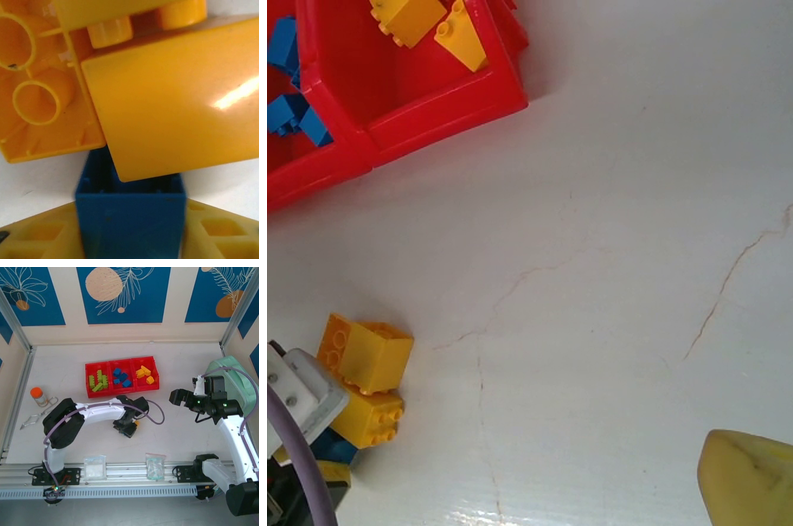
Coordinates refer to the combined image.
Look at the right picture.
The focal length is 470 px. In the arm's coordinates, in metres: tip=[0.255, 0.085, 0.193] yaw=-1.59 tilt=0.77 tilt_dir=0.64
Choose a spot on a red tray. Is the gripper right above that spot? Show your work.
Red tray: pixel (444, 119)
Where the gripper would land: (641, 381)
Error right in the picture: about -0.103 m
Error up in the picture: about 0.157 m
Picture right, in the arm's axes = (cos(yaw), sin(yaw)) = (cos(-1.59), sin(-1.59)) = (-0.019, -1.000)
Picture up, in the arm's axes = (-sin(yaw), cos(yaw)) = (1.000, -0.019)
Move = error right * picture right + error up * picture up = -0.103 * (-0.019, -1.000) + 0.157 * (1.000, -0.019) = (0.159, 0.100) m
Goal = tip + move = (0.255, 0.085) + (0.159, 0.100) = (0.414, 0.185) m
Length of the move = sqrt(0.159^2 + 0.100^2) = 0.188 m
Lined up (within 0.02 m)? 0.188 >= 0.02, so no
